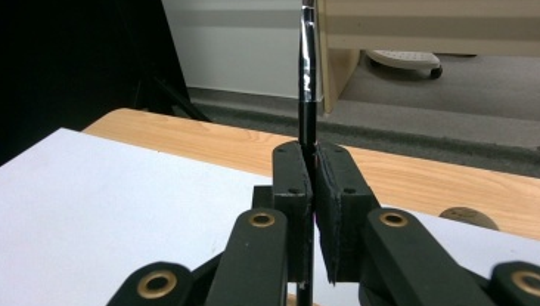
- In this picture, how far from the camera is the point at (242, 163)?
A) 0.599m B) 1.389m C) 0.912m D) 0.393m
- D
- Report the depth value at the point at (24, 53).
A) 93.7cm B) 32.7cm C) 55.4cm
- A
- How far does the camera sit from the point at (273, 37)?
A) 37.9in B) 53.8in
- B
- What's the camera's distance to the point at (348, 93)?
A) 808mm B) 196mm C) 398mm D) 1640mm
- D
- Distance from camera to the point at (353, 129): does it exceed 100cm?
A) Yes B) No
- A
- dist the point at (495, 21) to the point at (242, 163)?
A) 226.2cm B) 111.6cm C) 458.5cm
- B
